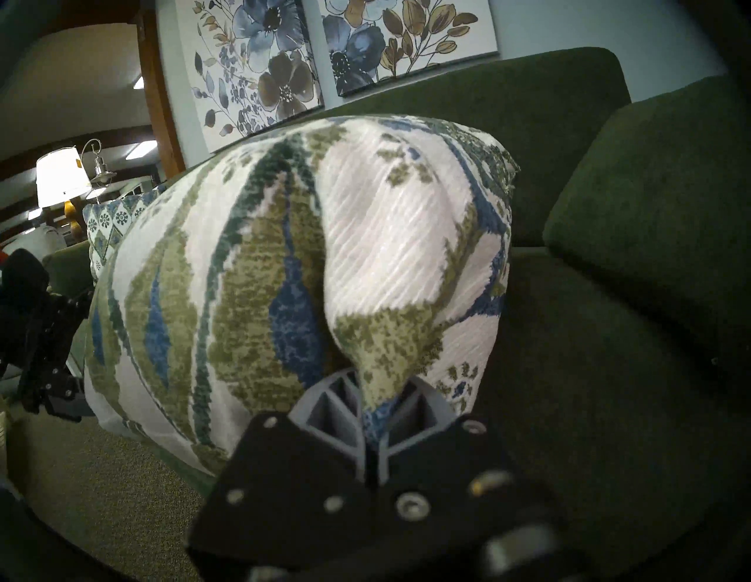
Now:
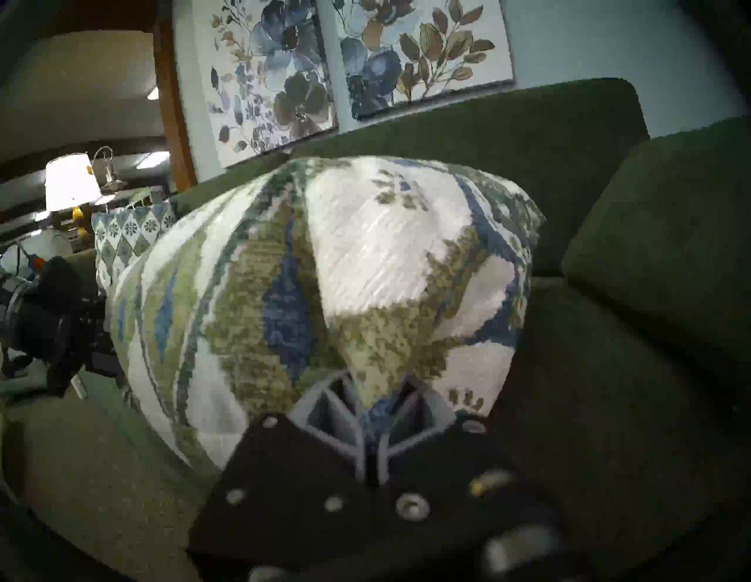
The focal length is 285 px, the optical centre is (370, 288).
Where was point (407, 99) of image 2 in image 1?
[392, 74]
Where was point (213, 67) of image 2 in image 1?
[196, 52]
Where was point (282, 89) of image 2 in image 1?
[266, 70]
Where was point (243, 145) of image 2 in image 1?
[229, 128]
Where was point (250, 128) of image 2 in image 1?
[236, 111]
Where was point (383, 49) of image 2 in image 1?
[366, 25]
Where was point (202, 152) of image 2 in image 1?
[189, 137]
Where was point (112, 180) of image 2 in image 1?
[101, 172]
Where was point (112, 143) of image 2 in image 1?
[100, 135]
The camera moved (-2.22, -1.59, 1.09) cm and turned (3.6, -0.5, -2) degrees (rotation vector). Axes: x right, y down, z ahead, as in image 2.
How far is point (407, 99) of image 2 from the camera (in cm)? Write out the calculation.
Same point in image 1: (392, 74)
Lens distortion: too large to triangulate
Depth by eye ≈ 98.8 cm
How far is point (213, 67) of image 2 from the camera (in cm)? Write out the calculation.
Same point in image 1: (196, 52)
Lens distortion: too large to triangulate
Depth by eye ≈ 131.5 cm
